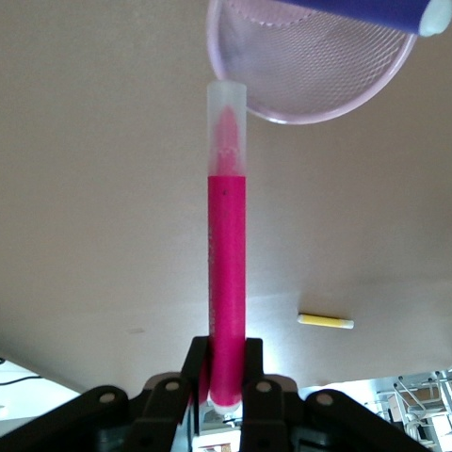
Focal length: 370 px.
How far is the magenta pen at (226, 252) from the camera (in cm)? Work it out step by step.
Actual span ≈ 12.6 cm
Edge pixels: (226, 411), (227, 82)
Apparent span = √((227 - 226)² + (411 - 82)²) = 329 px
Depth = focal length × actual span / apparent span = 370 × 12.6 / 329 = 14.2 cm
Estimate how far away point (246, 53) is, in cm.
19.3
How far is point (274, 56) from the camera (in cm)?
20.3
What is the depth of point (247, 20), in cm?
21.3
